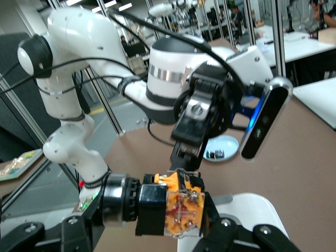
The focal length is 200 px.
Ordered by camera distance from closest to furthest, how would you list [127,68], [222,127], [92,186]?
[222,127] < [127,68] < [92,186]

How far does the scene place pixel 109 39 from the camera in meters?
0.447

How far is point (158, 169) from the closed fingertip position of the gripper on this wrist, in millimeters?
873

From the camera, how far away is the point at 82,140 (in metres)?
0.759

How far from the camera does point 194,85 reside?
0.256 m

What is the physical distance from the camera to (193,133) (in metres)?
0.233

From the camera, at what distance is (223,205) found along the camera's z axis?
0.544 m

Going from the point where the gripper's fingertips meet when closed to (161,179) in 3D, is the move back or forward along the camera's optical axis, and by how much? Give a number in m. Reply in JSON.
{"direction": "back", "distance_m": 0.021}

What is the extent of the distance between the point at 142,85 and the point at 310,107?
1.008 metres

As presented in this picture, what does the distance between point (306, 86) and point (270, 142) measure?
597 millimetres

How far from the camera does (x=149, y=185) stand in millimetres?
135

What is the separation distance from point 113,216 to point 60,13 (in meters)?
0.506

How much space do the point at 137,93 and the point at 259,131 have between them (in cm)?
22.9

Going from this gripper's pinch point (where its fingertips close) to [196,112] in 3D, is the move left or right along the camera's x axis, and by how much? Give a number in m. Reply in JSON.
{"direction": "right", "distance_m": 0.043}

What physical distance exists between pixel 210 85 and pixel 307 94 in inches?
46.22

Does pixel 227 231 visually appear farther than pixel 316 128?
No

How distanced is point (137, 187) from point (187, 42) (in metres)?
0.194

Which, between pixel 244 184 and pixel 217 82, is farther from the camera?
pixel 244 184

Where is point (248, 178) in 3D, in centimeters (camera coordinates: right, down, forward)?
(30.4, 19.9, 78.1)

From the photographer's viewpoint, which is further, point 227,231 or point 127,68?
point 127,68

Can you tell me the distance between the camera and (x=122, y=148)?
1340mm

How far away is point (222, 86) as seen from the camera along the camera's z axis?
0.246 metres

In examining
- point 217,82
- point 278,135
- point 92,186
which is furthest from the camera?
point 278,135

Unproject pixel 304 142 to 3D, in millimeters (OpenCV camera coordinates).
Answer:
(563, 68, 838)

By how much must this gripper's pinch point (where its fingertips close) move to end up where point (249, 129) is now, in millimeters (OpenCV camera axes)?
(111, -56, 92)

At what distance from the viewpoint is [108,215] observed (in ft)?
0.419

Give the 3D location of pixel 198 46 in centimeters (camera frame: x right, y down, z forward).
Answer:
(3.6, -9.8, 24.7)
